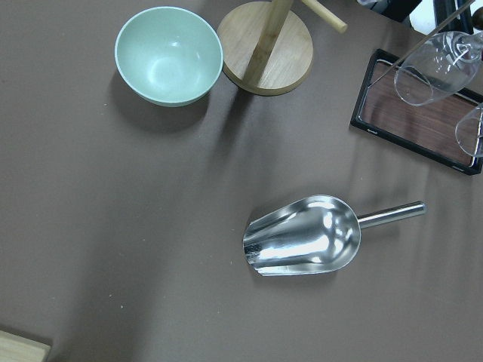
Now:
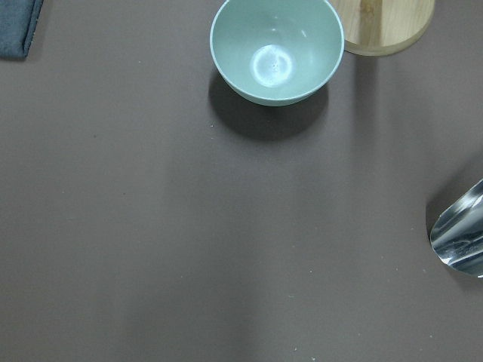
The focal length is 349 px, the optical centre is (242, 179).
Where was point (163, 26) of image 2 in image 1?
[94, 14]
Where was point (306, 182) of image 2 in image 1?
[165, 171]
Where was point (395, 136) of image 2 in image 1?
[246, 157]
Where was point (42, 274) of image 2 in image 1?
out of view
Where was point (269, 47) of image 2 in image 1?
[168, 59]
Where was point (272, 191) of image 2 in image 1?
[136, 170]
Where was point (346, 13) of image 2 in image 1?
[241, 54]
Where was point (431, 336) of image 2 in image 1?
[218, 312]
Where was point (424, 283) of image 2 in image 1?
[228, 271]
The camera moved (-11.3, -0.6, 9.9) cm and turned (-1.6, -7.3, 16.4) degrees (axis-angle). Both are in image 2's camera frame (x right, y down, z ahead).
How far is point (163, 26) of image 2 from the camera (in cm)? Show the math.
Match in image 1: (94, 14)
Lens distortion: small
Corrected for the turn = (94, 14) rotated by (1.6, 7.3, -16.4) degrees = (103, 52)
Disparity in x = 103 - 163 = -60 px
Pixels from centre = 103 - 242 = -139 px
Depth = (focal length · move right - pixels from centre · move ahead) / disparity = (349 · (-11.3) - (-139) · 9.9) / (-60) = (-3943.7 - (-1376.1)) / (-60) = -2567.6 / (-60) = 42.8 cm
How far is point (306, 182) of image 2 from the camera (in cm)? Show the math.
Match in image 1: (165, 171)
Lens distortion: small
Corrected for the turn = (165, 171) rotated by (1.6, 7.3, -16.4) degrees = (209, 177)
Disparity in x = 209 - 306 = -97 px
Pixels from centre = 209 - 242 = -33 px
Depth = (focal length · move right - pixels from centre · move ahead) / disparity = (349 · (-11.3) - (-33) · 9.9) / (-97) = (-3943.7 - (-326.7)) / (-97) = -3617 / (-97) = 37.3 cm
